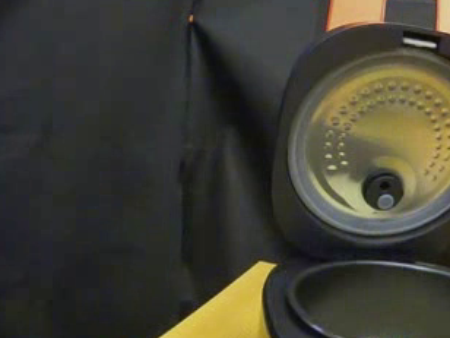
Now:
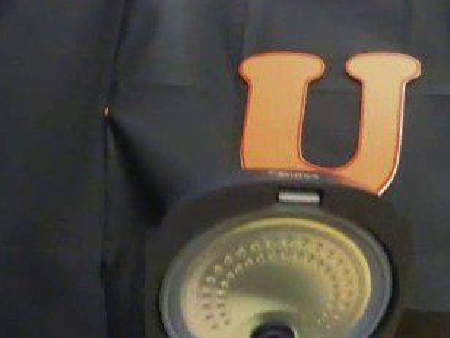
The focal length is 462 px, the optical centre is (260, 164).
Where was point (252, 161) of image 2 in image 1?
hidden
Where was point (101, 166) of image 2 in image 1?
[185, 72]
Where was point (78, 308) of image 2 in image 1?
[156, 207]
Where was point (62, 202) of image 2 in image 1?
[146, 105]
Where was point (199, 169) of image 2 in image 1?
[283, 73]
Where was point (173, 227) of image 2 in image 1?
[313, 66]
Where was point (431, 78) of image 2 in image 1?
out of view
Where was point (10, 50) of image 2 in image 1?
out of view
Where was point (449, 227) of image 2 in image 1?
out of view
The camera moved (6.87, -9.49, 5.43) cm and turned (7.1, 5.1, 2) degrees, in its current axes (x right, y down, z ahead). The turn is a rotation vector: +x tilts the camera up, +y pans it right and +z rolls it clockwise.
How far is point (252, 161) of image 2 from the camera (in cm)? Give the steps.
In image 1: hidden, so can't triangulate
Depth by eye ≈ 78.1 cm
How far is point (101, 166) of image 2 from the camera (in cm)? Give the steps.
In image 1: (185, 72)
Lens distortion: too large to triangulate
Depth by eye ≈ 87.2 cm
